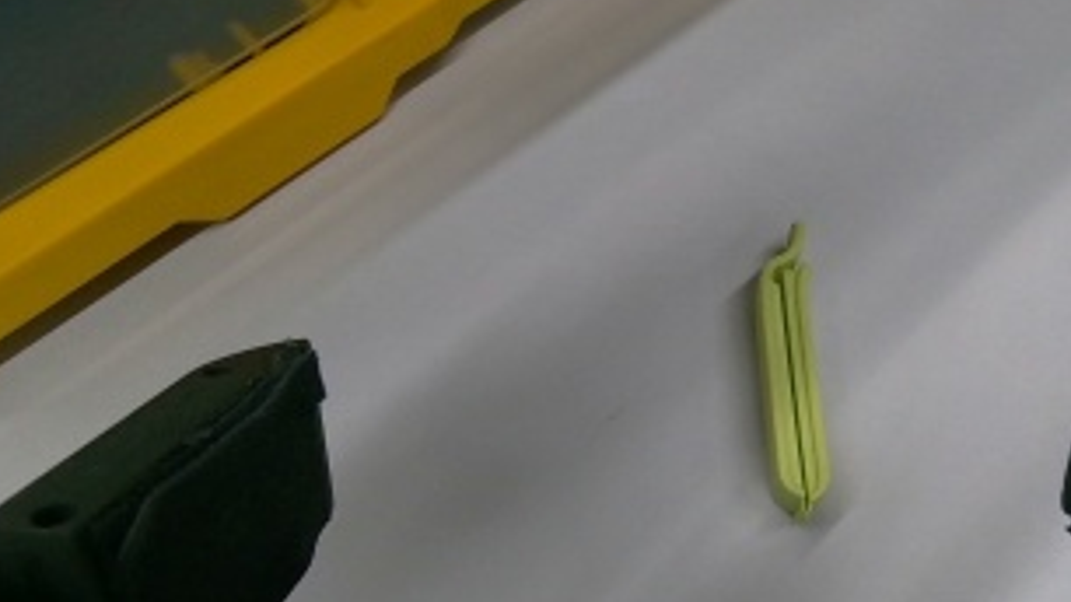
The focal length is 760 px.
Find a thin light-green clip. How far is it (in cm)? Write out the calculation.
Location: (785, 320)
Edges: (778, 255), (805, 520)
Span in pixels = sqrt((805 - 778)^2 + (520 - 255)^2) = 266 px
Actual span ≈ 5.8 cm
Distance = focal length * actual span / span in pixels = 760 * 5.8 / 266 = 16.6 cm
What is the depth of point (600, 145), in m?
0.199
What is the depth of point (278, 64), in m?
0.178
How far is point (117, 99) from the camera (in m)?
0.165
